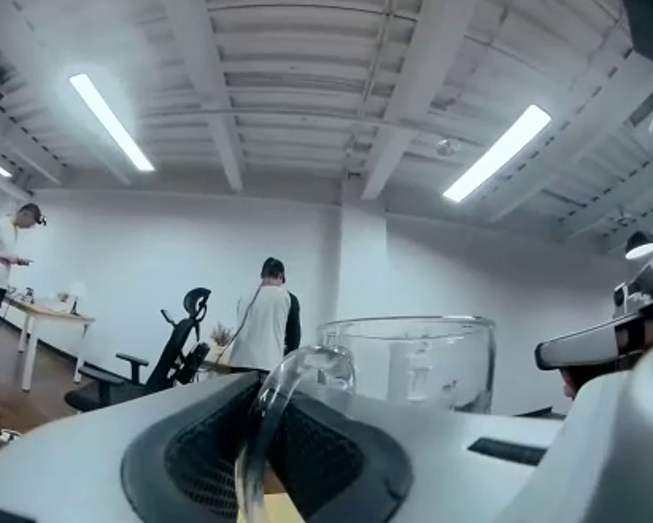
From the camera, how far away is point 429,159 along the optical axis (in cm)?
266.1

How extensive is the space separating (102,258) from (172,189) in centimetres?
139.9

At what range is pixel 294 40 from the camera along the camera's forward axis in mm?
1371

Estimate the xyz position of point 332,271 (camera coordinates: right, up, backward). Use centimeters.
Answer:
(7.8, -11.3, -288.6)

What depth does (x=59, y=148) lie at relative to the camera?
1.984 meters

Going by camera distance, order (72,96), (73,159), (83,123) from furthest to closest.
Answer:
1. (73,159)
2. (83,123)
3. (72,96)

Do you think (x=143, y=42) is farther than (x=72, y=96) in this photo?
No

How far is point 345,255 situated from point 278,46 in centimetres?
209.2

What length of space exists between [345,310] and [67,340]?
3.714 m

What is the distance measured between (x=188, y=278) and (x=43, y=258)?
2678 mm

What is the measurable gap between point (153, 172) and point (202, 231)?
130.1 centimetres

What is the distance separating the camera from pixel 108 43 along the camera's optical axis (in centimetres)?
99.1

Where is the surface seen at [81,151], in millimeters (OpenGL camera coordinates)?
(-3522, 1650, -2166)

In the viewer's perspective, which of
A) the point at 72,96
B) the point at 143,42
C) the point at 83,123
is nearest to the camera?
the point at 143,42

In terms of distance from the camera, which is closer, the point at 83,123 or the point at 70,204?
the point at 83,123

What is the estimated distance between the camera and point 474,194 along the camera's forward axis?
3.255m

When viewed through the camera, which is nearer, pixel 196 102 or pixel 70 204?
pixel 196 102

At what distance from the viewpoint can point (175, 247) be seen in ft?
8.533

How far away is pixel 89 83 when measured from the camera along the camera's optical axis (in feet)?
2.836

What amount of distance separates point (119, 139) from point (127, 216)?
158.1cm

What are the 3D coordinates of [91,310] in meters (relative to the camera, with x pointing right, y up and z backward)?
(-2.980, -0.719, -2.158)

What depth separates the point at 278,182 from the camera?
2968mm

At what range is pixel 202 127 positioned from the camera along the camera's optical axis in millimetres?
2155
